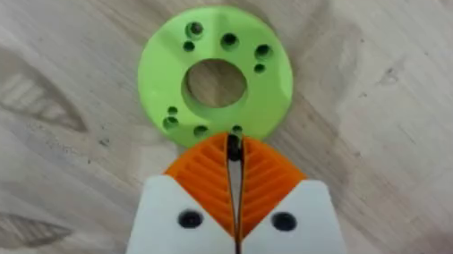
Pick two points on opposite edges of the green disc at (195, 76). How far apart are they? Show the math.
Real span ≈ 8.7 cm
Opposite edges: (139, 83), (290, 66)
Span in pixels = √((290 − 139)² + (83 − 66)²) = 152 px
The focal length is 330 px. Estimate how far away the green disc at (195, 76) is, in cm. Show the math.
Depth = focal length × real span ÷ span in pixels = 330 × 8.7 ÷ 152 = 18.9 cm
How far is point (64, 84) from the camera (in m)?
0.206
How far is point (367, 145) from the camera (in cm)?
22.4
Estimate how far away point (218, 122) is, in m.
0.192
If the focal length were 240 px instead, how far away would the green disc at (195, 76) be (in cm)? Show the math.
Depth = focal length × real span ÷ span in pixels = 240 × 8.7 ÷ 152 = 13.7 cm
